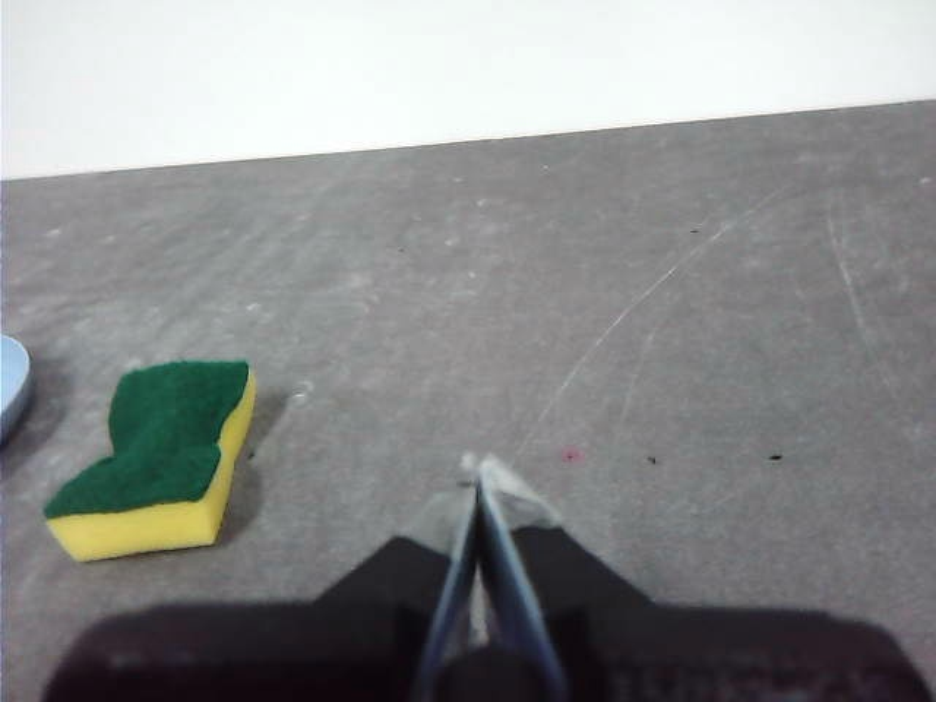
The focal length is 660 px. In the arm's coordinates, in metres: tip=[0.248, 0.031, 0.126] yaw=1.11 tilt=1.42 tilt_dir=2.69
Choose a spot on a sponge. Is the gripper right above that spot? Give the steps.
Sponge: at (154, 496)
Going straight down, the gripper lands: below the image
Error right in the image ≈ -0.136 m
Error up in the image ≈ 0.099 m
Image right, in the arm's axes = (cos(yaw), sin(yaw)) = (cos(1.11), sin(1.11)) = (0.445, 0.896)
Image up, in the arm's axes = (-sin(yaw), cos(yaw)) = (-0.896, 0.445)
Move = error right * image right + error up * image up = -0.136 * (0.445, 0.896) + 0.099 * (-0.896, 0.445) = (-0.149, -0.078) m
New position = tip + move = (0.248, 0.031) + (-0.149, -0.078) = (0.099, -0.047) m
Distance to move = sqrt((-0.149)^2 + (-0.078)^2) = 0.168 m
Lined up (within 0.02 m)? 0.168 >= 0.02, so no
